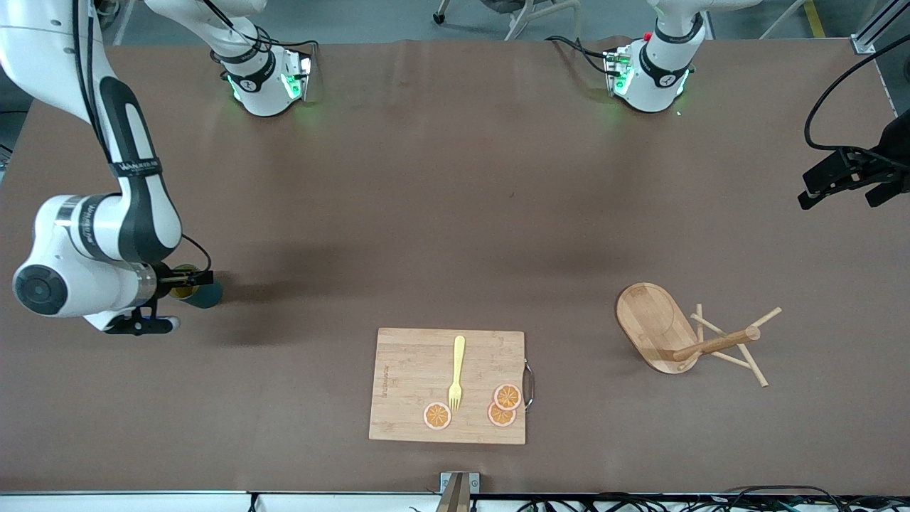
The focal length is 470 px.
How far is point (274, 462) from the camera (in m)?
0.981
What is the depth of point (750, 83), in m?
1.311
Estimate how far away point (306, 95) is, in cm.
131.4
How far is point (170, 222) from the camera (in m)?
0.687
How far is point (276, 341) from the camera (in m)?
1.073
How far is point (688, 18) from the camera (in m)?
1.001
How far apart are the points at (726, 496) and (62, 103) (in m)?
1.297
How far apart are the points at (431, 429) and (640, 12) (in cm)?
243.8
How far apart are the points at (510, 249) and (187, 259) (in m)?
0.789
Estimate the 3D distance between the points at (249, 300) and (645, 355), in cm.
92.1
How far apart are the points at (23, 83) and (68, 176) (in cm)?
79.6
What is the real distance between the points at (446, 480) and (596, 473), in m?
0.308
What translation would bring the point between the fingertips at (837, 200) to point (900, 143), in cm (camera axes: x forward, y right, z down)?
-12.7, -3.8, -4.6
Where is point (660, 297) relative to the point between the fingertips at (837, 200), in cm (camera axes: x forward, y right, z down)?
45.9, -3.6, 16.9
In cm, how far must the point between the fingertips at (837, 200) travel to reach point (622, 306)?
50.7
